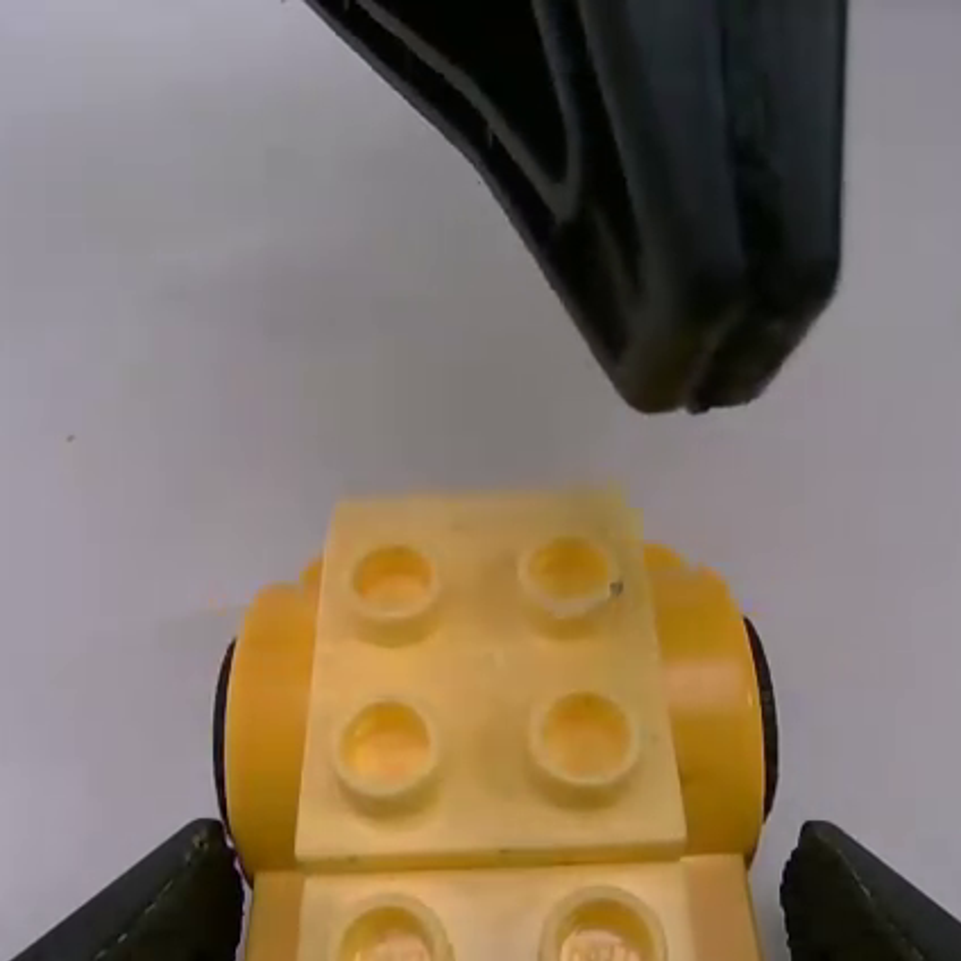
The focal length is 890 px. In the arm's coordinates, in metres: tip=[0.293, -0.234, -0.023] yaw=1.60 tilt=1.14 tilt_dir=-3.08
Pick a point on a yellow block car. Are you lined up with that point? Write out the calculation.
Yellow block car: at (495, 681)
Spot straight below the gripper: (504, 873)
Gap right in the picture ≈ 0.001 m
Gap up in the picture ≈ 0.010 m
Picture right, in the arm's axes = (cos(yaw), sin(yaw)) = (cos(1.60), sin(1.60)) = (-0.029, 1.000)
Picture up, in the arm's axes = (-sin(yaw), cos(yaw)) = (-1.000, -0.029)
Move = gap right × picture right + gap up × picture up = 0.001 × (-0.029, 1.000) + 0.010 × (-1.000, -0.029) = (-0.010, 0.001) m
New position = tip + move = (0.293, -0.234) + (-0.010, 0.001) = (0.283, -0.233) m
Distance to move = √((-0.010)² + 0.001²) = 0.010 m
Lined up (within 0.02 m)? 0.010 < 0.02, so yes
